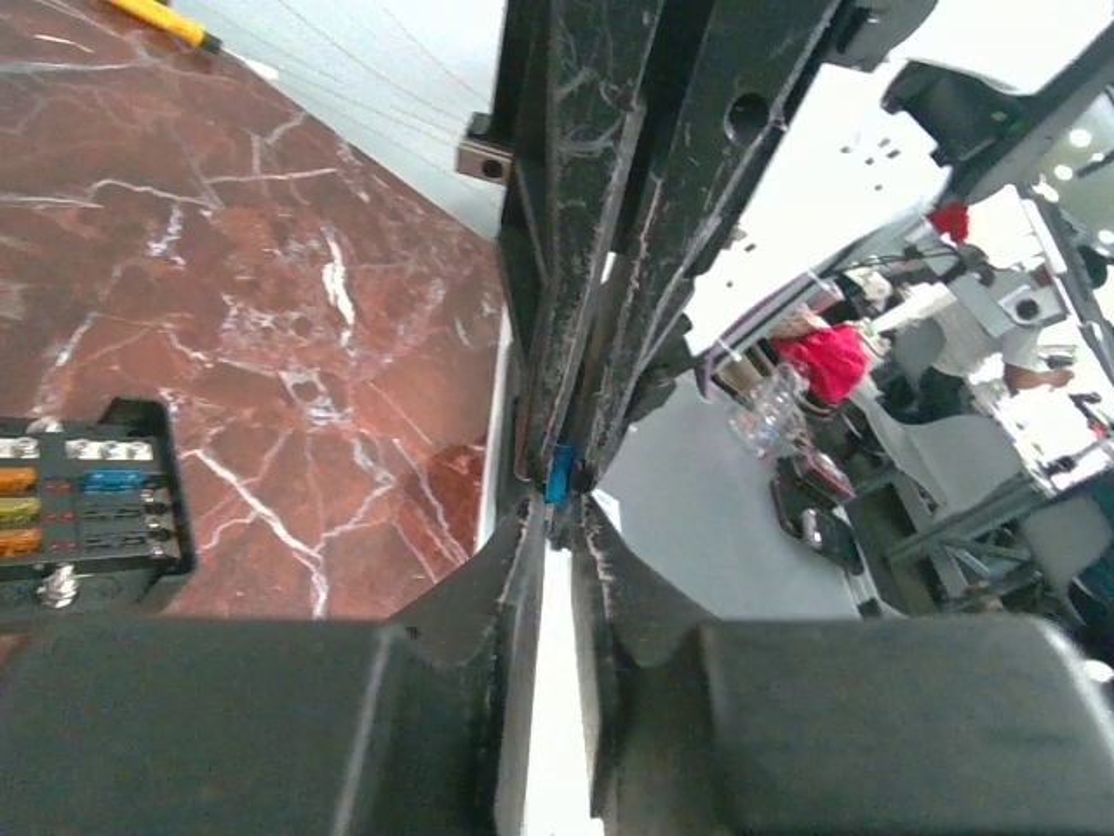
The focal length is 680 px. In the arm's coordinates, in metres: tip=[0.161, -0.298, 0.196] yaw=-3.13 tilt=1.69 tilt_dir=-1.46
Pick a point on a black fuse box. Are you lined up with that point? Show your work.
Black fuse box: pixel (94, 521)
Going straight down, the gripper lands at: (530, 501)
Error right in the picture ≈ -0.072 m
Error up in the picture ≈ 0.066 m, ignoring height (the point only appears below the landing spot because of the viewpoint)
Picture right, in the arm's axes = (cos(yaw), sin(yaw)) = (cos(-3.13), sin(-3.13)) = (-1.000, -0.012)
Picture up, in the arm's axes = (-sin(yaw), cos(yaw)) = (0.012, -1.000)
Move = error right × picture right + error up × picture up = -0.072 × (-1.000, -0.012) + 0.066 × (0.012, -1.000) = (0.073, -0.065) m
Target = tip + move = (0.161, -0.298) + (0.073, -0.065) = (0.234, -0.363) m
Length of the move = √(0.073² + (-0.065)²) = 0.098 m
Lined up (within 0.02 m)? 0.098 ≥ 0.02, so no
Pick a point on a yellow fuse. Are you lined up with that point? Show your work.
Yellow fuse: pixel (25, 509)
Going straight down, the gripper lands at: (530, 501)
Error right in the picture ≈ -0.092 m
Error up in the picture ≈ 0.056 m
Picture right, in the arm's axes = (cos(yaw), sin(yaw)) = (cos(-3.13), sin(-3.13)) = (-1.000, -0.012)
Picture up, in the arm's axes = (-sin(yaw), cos(yaw)) = (0.012, -1.000)
Move = error right × picture right + error up × picture up = -0.092 × (-1.000, -0.012) + 0.056 × (0.012, -1.000) = (0.093, -0.055) m
Target = tip + move = (0.161, -0.298) + (0.093, -0.055) = (0.254, -0.353) m
Length of the move = √(0.093² + (-0.055)²) = 0.108 m
Lined up (within 0.02 m)? 0.108 ≥ 0.02, so no
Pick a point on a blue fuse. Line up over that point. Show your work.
Blue fuse: pixel (107, 479)
Going straight down, the gripper lands at: (530, 501)
Error right in the picture ≈ -0.077 m
Error up in the picture ≈ 0.081 m
Picture right, in the arm's axes = (cos(yaw), sin(yaw)) = (cos(-3.13), sin(-3.13)) = (-1.000, -0.012)
Picture up, in the arm's axes = (-sin(yaw), cos(yaw)) = (0.012, -1.000)
Move = error right × picture right + error up × picture up = -0.077 × (-1.000, -0.012) + 0.081 × (0.012, -1.000) = (0.078, -0.080) m
Target = tip + move = (0.161, -0.298) + (0.078, -0.080) = (0.239, -0.378) m
Length of the move = √(0.078² + (-0.080)²) = 0.112 m
Lined up already (within 0.02 m)? 0.112 ≥ 0.02, so no
